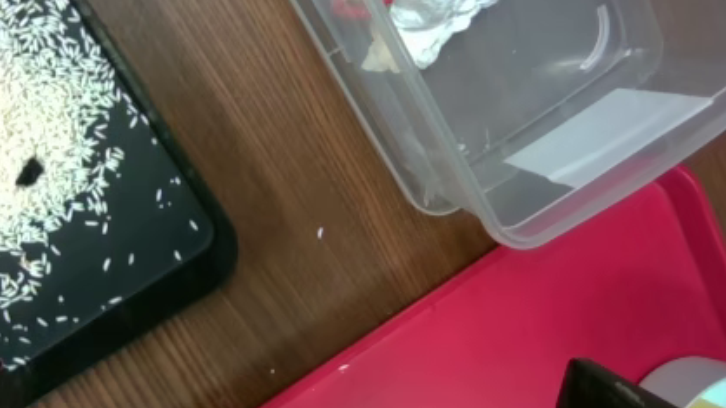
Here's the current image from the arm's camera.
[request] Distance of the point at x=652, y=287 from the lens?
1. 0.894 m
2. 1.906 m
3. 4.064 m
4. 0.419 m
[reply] 4.
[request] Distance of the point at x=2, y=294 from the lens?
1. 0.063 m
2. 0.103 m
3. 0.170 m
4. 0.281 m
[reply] 4.
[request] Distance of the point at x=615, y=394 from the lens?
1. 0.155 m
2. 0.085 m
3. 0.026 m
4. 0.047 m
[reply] 2.
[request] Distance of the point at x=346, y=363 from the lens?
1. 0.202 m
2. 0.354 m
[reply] 2.
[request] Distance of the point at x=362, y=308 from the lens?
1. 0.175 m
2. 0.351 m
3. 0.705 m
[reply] 2.
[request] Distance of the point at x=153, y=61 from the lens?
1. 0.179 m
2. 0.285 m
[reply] 2.
